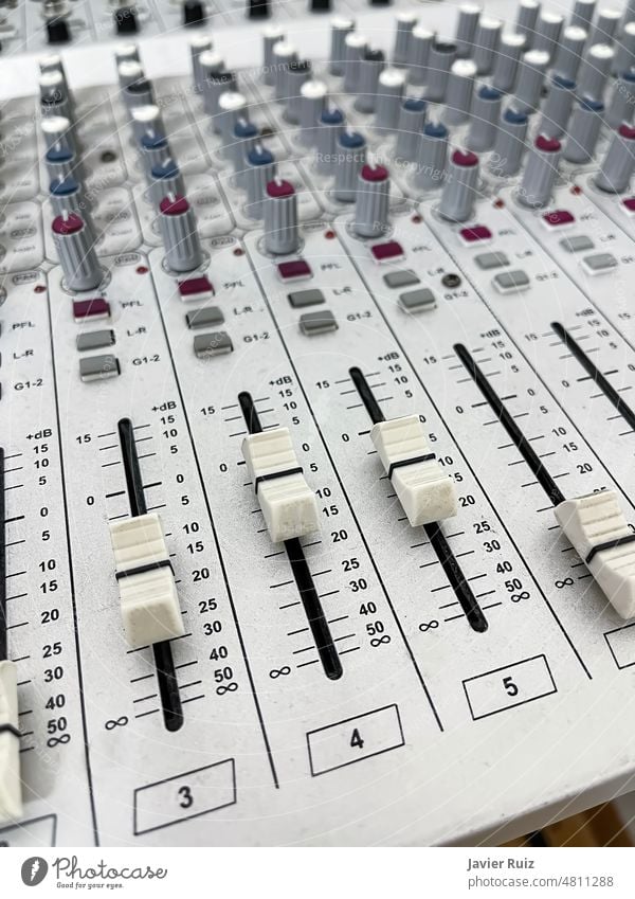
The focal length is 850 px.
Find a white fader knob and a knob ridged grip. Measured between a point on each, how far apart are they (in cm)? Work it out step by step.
White fader knob: pixel (145, 581), depth ≈ 14.9 cm
Knob ridged grip: pixel (76, 252), depth ≈ 20.3 cm
Gap in the image plane ≈ 7.5 cm
Depth gap = 20.3 − 14.9 = 5.4 cm
Total distance = √(gap in the image plane² + depth gap²) = √(7.5² + 5.4²) = 9.2 cm
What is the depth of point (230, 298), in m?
0.210
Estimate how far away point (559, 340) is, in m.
0.200
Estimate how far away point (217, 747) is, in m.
0.142
